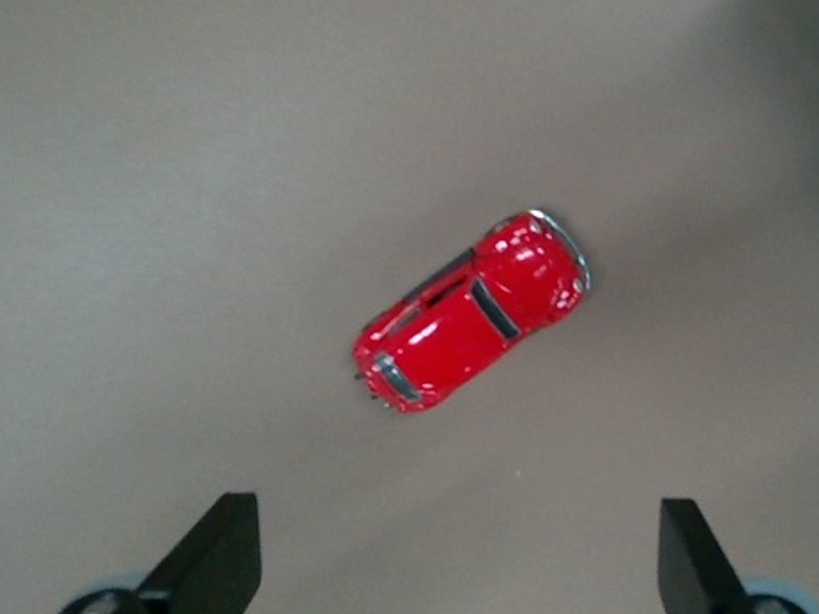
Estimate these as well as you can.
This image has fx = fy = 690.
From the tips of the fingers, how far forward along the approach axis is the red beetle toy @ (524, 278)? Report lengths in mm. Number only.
124
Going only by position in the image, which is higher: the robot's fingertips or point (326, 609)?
the robot's fingertips
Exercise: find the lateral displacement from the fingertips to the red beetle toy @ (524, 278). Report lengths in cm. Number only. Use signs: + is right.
1.8
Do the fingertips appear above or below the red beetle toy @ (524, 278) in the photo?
below
